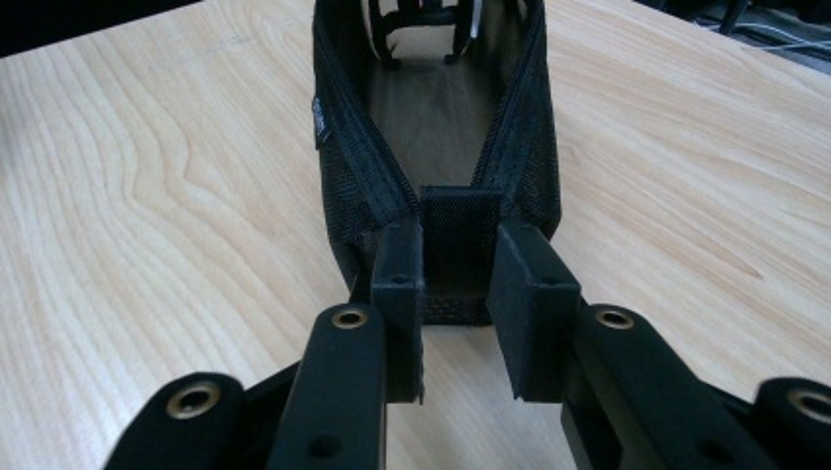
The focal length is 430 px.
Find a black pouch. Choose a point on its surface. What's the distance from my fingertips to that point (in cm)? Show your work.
Where the fingertips would meet: at (448, 259), depth ≈ 11.2 cm
Black pouch: at (432, 106), depth ≈ 24.0 cm
Ahead = object depth - fingertip depth = 24.0 - 11.2 = 12.8 cm
Right of the fingertips ≈ 0.1 cm
Down from the fingertips ≈ -7.9 cm
Straight-line distance = √(ahead² + right² + down²) = √(12.8² + 0.1² + (-7.9)²) = 15.0 cm
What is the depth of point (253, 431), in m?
0.064
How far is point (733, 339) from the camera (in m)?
0.160
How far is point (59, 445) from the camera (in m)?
0.139
